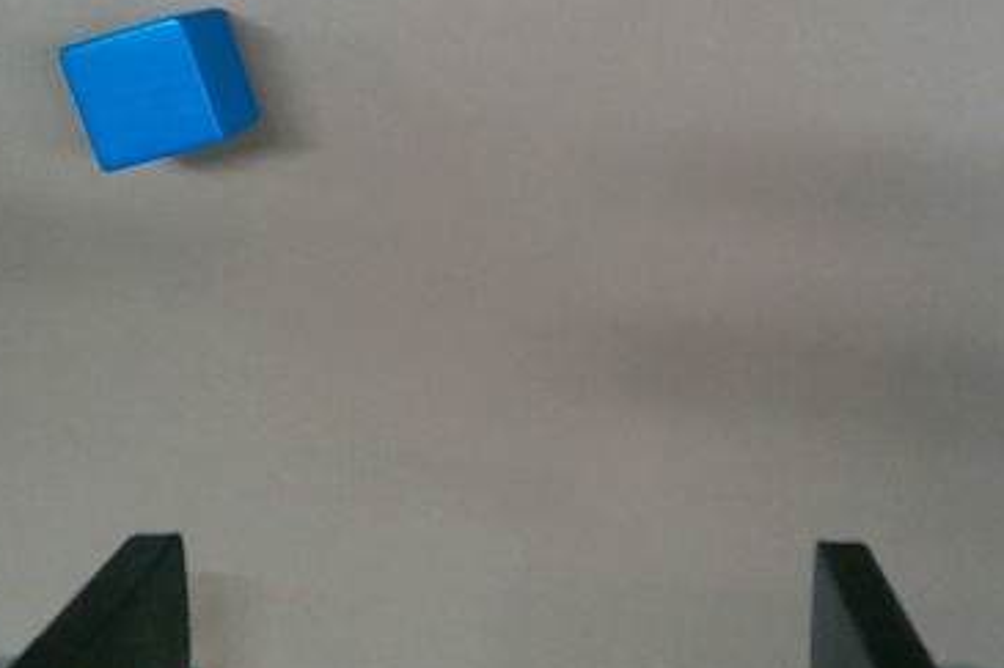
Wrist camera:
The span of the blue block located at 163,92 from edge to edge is six centimetres.
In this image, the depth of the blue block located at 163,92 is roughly forty centimetres.
